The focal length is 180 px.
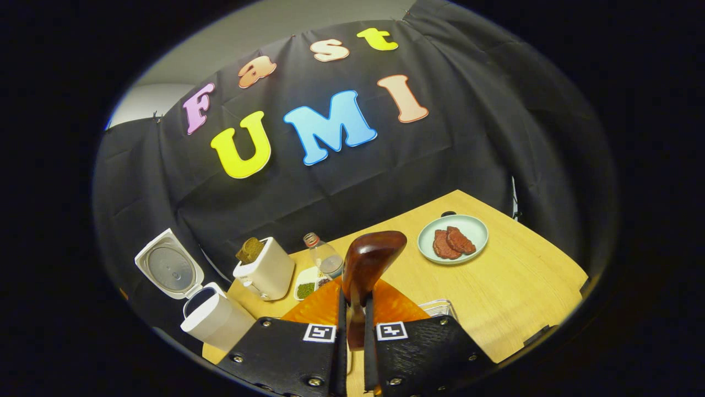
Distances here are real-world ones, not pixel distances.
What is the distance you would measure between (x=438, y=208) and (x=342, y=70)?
2.669 ft

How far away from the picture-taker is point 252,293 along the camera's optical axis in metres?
0.534

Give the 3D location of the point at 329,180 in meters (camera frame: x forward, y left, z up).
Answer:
(0.770, 0.110, 0.102)

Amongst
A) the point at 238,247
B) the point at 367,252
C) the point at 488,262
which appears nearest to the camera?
the point at 367,252

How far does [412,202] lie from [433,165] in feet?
0.736

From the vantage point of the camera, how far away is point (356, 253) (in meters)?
0.083

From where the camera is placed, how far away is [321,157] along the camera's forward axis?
0.740 meters

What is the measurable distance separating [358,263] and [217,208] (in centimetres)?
96.4

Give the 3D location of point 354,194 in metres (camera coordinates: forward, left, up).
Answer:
(0.797, -0.004, 0.031)

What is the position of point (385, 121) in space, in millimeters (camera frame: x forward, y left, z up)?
(703, -139, 399)

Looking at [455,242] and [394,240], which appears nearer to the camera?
[394,240]

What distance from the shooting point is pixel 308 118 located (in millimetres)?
685

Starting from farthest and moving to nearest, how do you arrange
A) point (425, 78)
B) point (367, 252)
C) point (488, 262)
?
point (425, 78)
point (488, 262)
point (367, 252)

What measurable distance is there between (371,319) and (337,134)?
0.757 m

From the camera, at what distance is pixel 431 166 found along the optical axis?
0.763 m

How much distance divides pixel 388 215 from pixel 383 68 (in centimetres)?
82.6

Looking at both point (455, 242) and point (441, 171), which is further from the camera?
point (441, 171)

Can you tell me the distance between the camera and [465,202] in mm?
564

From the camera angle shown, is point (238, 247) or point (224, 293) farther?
point (238, 247)

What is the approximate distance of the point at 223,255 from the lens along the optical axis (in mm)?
799

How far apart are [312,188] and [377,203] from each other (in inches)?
11.89

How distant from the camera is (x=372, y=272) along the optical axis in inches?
3.44

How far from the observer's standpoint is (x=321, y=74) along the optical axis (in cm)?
61.9
